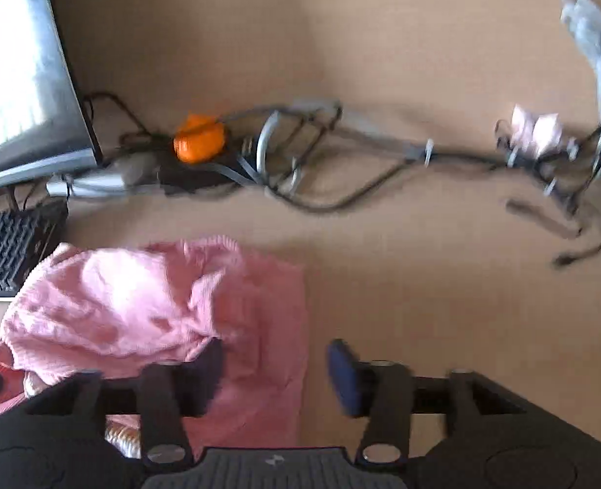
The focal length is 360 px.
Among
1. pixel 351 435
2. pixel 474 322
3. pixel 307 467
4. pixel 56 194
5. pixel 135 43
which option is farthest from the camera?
pixel 56 194

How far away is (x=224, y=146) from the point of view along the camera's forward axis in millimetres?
389

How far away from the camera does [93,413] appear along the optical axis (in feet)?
0.203

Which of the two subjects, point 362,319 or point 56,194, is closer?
point 362,319

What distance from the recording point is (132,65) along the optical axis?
37.7 cm

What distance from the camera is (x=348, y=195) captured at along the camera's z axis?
34.7 centimetres

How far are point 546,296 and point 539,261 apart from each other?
3.6 cm

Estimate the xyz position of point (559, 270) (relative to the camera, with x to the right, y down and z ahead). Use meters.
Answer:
(0.210, 0.018, 0.242)

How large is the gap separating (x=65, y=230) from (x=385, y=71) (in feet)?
1.385

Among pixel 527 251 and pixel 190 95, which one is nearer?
pixel 527 251

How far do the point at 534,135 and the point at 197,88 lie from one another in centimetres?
36.7

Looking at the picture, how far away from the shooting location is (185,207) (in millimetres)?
385

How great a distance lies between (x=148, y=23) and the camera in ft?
1.100

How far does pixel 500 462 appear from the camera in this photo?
0.050 metres

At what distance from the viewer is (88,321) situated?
22.6 cm

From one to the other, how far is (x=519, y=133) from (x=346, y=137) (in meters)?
0.185

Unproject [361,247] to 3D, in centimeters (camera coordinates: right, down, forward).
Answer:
(5.0, 0.2, 30.0)

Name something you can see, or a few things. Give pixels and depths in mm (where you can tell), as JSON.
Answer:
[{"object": "desk", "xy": [440, 296], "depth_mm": 250}, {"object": "garment", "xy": [151, 302]}]
